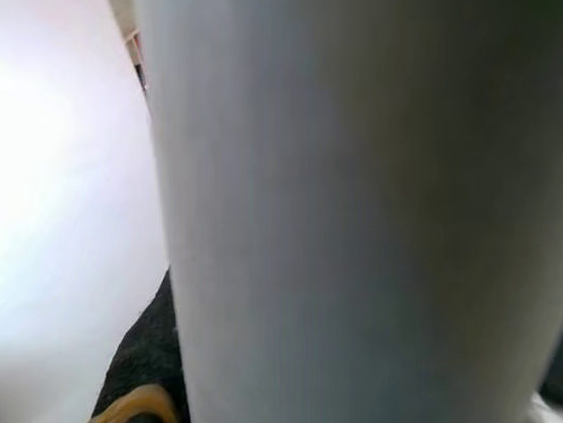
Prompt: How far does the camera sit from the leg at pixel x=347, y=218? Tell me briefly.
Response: 4.6cm from the camera.

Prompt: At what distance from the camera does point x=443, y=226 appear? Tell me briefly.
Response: Somewhere near 4.7cm.

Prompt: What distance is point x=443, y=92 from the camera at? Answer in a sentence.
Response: It's about 4.1cm away.

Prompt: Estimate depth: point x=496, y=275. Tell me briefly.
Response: 5.2cm from the camera.

